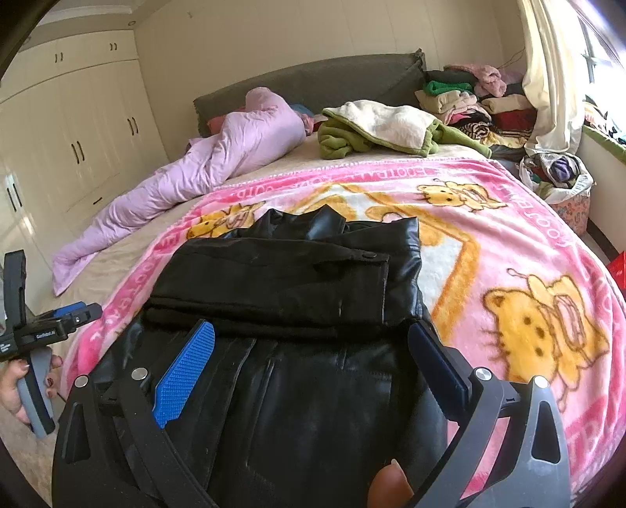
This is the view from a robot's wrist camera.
Query: quick q: the black leather jacket at (282, 281) under 24 in from the cam? Write "null" for anything that's not in the picture.
Result: Yes.
Query: I'm trying to figure out how much farther back the spot at (384, 182) is than the pink blanket at (509, 219). Any idea (inches)? Just the number. Write "null" for anything that's not in the picture.
Result: 9.5
